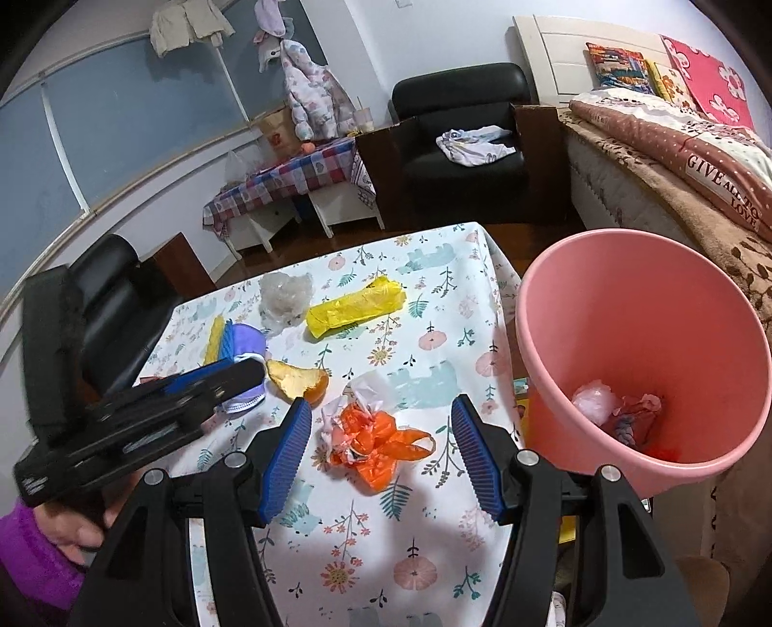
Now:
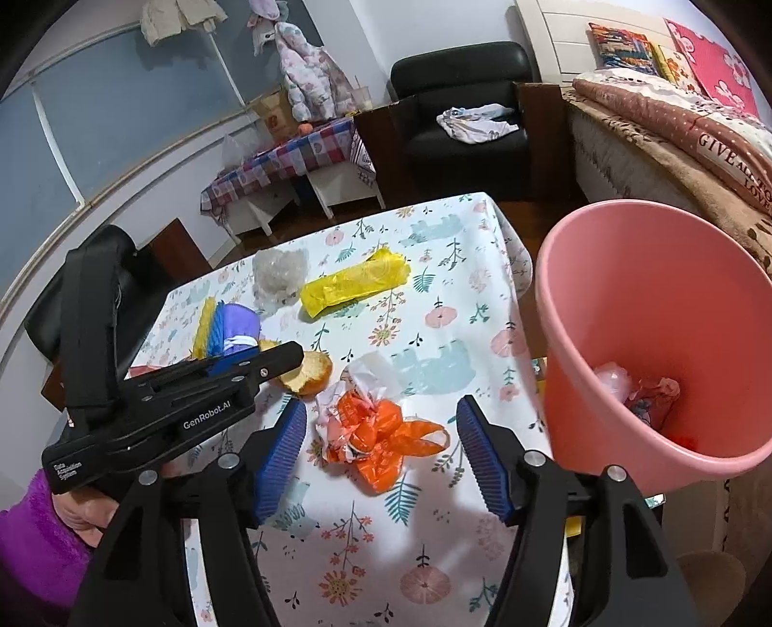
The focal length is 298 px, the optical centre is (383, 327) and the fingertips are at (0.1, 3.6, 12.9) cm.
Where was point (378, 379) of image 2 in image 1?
[375, 394]
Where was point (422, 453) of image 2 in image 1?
[413, 457]
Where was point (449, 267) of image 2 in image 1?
[442, 294]
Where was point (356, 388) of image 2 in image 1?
[357, 401]
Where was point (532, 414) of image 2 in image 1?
[509, 425]
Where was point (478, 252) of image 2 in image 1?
[468, 280]
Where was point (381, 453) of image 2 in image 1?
[377, 456]
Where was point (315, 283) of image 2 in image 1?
[319, 307]
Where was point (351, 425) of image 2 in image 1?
[352, 432]
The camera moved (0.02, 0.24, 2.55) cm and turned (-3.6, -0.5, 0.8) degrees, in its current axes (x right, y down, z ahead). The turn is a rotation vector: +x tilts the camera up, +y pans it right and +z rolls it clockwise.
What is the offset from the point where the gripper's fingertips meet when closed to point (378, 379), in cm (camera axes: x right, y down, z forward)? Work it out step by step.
Match in image 1: (375, 394)
Lens distortion: small
Corrected for the turn = (375, 394) rotated by (3.6, 0.5, -0.8) degrees = (378, 375)
Shift in y = 375 − 379 = -4 px, too small to triangulate
Depth by eye ≈ 13.7 cm
Right of the camera = (x − centre x) × depth ÷ focal length = (378 − 383) × 13.7 ÷ 298 = -0.2 cm
Down from the camera = (y − centre y) × depth ÷ focal length = (379 − 327) × 13.7 ÷ 298 = 2.4 cm
Offset = (right, down, depth) − fingertips = (-0.2, 2.4, 13.7) − (0.1, 3.6, 12.9) = (-0.3, -1.2, 0.8) cm
Between the fingers? maybe
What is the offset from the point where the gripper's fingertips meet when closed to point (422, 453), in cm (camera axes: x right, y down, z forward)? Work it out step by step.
Match in image 1: (413, 457)
Lens distortion: too large to triangulate
Depth by eye ≈ 12.8 cm
Right of the camera ≈ 1.8 cm
Down from the camera ≈ 5.8 cm
Offset = (right, down, depth) − fingertips = (1.8, 5.8, 12.8) − (0.1, 3.6, 12.9) = (1.7, 2.2, -0.1) cm
Between the fingers? no
